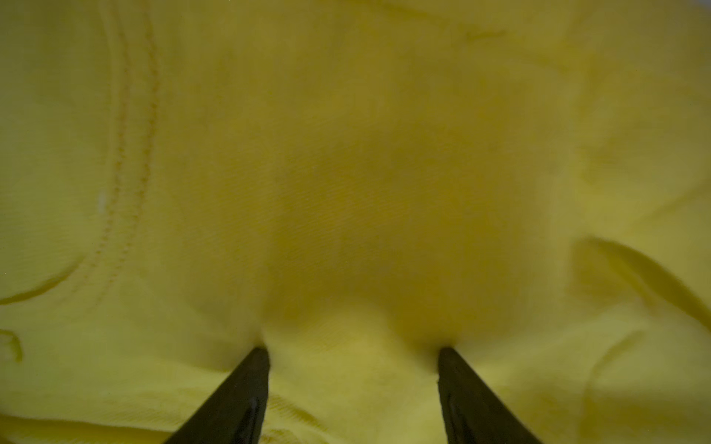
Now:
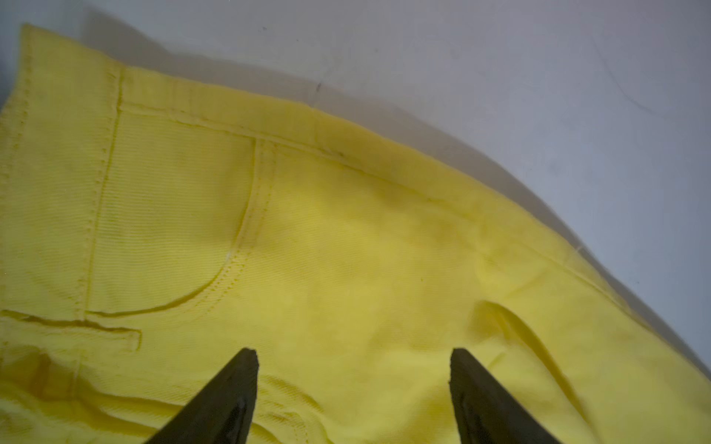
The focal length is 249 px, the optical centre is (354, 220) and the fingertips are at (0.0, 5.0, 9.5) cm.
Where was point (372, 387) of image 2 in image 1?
[399, 393]
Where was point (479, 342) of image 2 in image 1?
[593, 317]
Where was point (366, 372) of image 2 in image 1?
[387, 371]
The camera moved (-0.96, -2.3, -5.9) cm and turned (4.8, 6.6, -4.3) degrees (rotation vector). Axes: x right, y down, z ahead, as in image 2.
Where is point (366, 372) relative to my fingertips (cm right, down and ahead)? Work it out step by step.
Same point in image 1: (387, 371)
Lens distortion: small, but non-square pixels can throw off triangulation
Depth ≈ 15.2 cm
Right of the camera ≈ 0.7 cm
Down from the camera ≈ 8.7 cm
From the fingertips = (right, down, depth) - fingertips = (0.7, 8.7, 15.2) - (0.0, 5.0, 9.5) = (0.7, 3.7, 5.7) cm
Between the fingers? no
